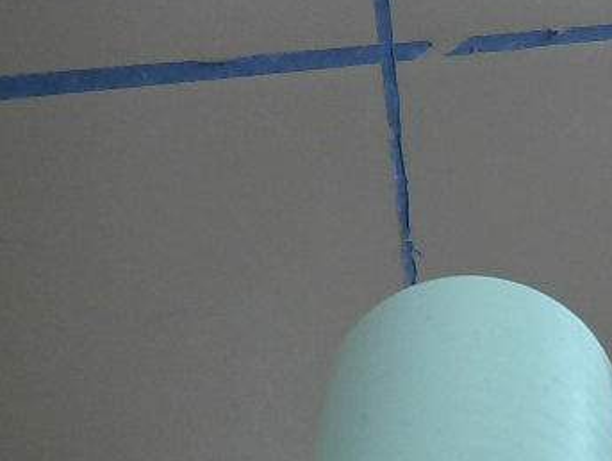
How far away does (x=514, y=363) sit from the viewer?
177mm

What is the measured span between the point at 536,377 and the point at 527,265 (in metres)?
0.357

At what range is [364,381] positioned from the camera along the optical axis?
0.182 meters

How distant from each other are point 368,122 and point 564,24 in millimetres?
161

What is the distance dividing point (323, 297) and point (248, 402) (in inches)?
2.68

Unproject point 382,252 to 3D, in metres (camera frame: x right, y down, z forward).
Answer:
(0.044, 0.013, 0.469)

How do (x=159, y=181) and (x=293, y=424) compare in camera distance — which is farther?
(x=293, y=424)

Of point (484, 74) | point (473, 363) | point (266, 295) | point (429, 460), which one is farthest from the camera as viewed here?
point (484, 74)

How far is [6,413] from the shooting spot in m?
0.384

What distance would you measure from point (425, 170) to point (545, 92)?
0.105m

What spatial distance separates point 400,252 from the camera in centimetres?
47.4

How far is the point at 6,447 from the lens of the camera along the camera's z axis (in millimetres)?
385

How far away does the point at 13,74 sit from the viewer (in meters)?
0.374

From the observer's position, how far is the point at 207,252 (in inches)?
16.56

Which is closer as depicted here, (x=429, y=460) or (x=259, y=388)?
(x=429, y=460)

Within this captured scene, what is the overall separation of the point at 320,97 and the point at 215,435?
0.183 m

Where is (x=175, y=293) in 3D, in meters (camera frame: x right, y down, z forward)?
(-0.063, 0.031, 0.415)

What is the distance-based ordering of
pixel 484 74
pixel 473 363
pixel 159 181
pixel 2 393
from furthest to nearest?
pixel 484 74, pixel 159 181, pixel 2 393, pixel 473 363

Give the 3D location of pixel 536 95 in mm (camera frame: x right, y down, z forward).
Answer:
(145, -85, 513)

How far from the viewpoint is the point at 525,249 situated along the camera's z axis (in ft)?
1.700

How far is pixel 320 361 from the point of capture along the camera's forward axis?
456mm

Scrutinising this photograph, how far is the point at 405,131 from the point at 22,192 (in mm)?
205

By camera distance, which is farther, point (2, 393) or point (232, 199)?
point (232, 199)
